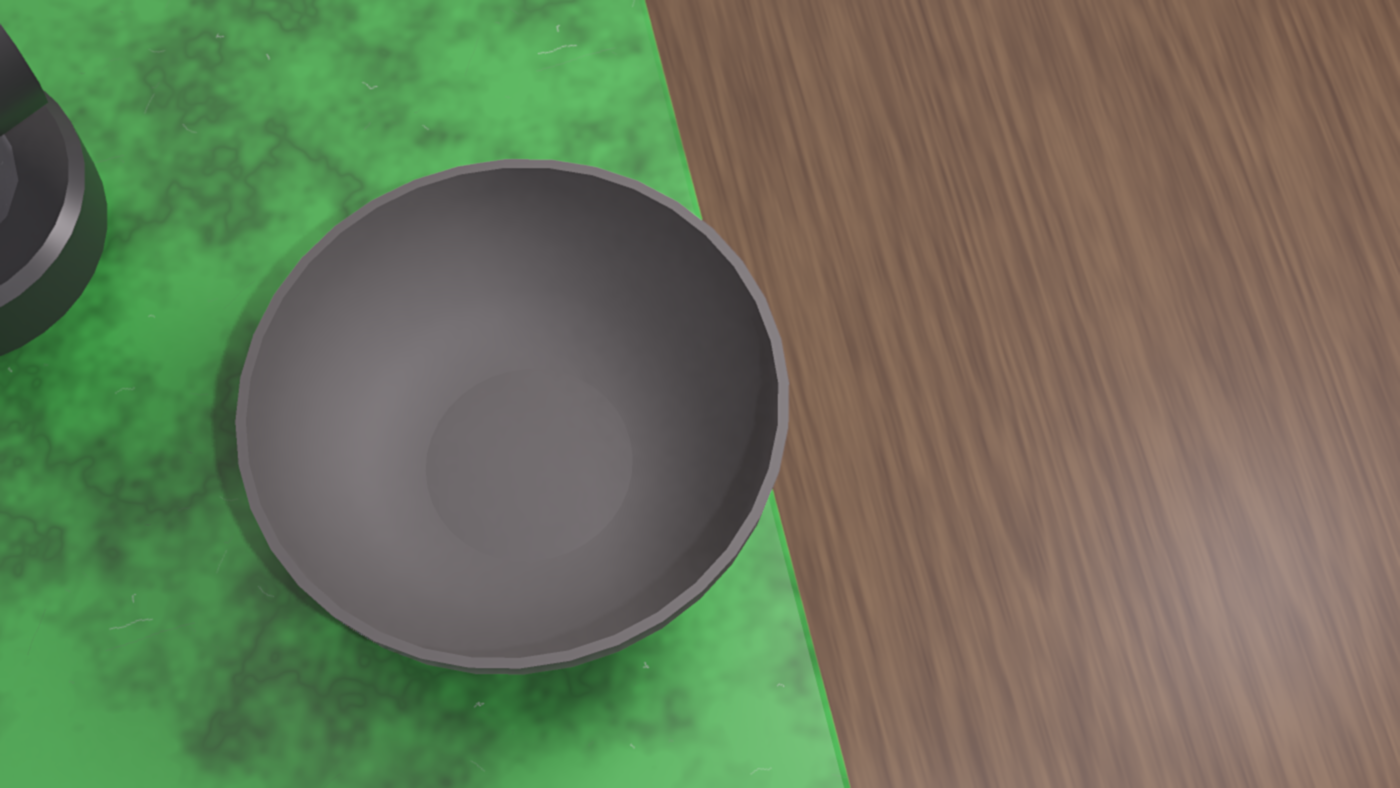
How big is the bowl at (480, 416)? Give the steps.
Physical size ≈ 16.0 cm
Edges: (236, 416), (787, 416)
Size in pixels = 787 - 236 = 551 px
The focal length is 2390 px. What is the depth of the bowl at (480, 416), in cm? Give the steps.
Depth = focal length * physical size / size in pixels = 2390 * 16.0 / 551 = 69.4 cm
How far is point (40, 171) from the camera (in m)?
0.747
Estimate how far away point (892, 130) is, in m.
1.777
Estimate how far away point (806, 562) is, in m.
1.644
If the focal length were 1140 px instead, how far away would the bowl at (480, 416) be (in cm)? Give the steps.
Depth = focal length * physical size / size in pixels = 1140 * 16.0 / 551 = 33.1 cm
